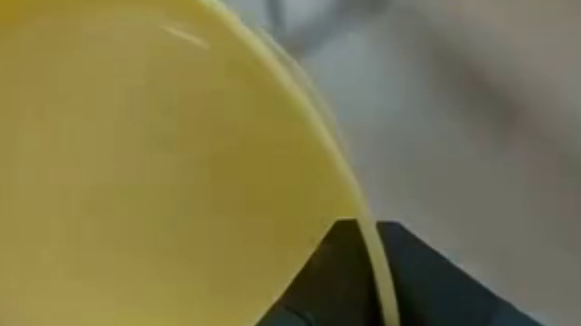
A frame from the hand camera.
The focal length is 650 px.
The distance from the camera to point [410, 207] is 34.5 cm.
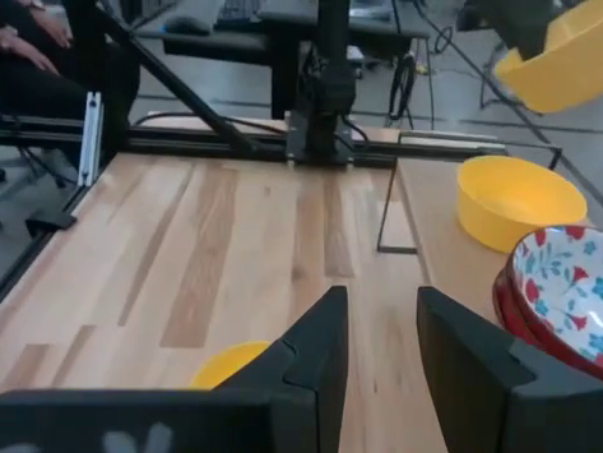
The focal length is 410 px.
The distance from the camera to point [281, 370] is 6.4 cm.
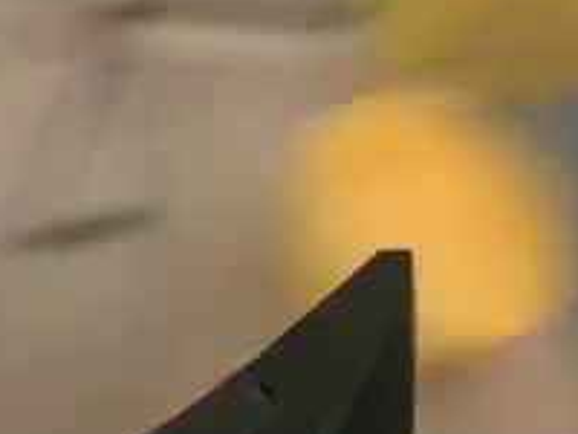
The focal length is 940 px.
The distance from the camera to point [437, 331] is 38.4 cm.
